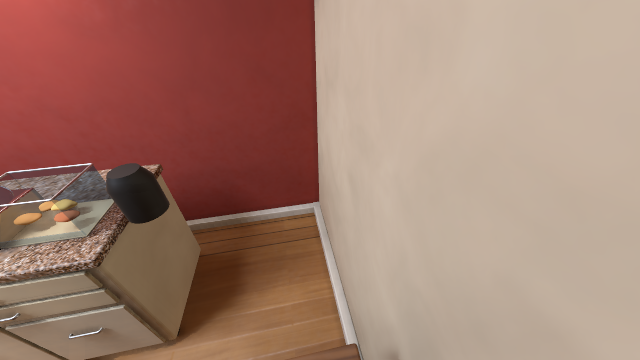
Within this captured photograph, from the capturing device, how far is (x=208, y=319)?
1.572 m

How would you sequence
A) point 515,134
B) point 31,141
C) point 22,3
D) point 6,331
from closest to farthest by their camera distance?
point 515,134
point 6,331
point 22,3
point 31,141

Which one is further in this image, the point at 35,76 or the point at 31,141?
the point at 31,141

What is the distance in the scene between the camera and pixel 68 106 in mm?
1476

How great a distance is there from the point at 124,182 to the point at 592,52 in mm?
1310

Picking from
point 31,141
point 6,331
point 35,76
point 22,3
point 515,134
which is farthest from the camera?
point 31,141

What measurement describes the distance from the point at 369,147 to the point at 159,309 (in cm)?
148.7

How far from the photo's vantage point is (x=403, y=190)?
0.608m

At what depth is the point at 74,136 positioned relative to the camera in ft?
5.205

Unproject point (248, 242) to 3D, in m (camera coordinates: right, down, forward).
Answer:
(-0.666, 0.582, 2.095)

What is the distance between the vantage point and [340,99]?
1.100m

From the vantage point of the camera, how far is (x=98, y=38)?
4.294 ft

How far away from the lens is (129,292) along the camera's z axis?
109.3 centimetres

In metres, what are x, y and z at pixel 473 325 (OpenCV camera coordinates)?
(0.284, 0.269, 0.416)

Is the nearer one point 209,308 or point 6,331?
point 6,331

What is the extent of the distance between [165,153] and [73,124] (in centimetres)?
55.1

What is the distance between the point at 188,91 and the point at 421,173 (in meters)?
1.657

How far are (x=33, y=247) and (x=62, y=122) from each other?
3.380ft

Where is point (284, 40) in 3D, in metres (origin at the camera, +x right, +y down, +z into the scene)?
(-0.235, -0.923, 1.488)

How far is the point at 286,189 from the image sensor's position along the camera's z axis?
2.220 meters

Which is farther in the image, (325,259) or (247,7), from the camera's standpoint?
(325,259)

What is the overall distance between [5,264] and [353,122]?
150.1 centimetres

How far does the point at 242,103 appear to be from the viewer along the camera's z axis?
167.0 cm
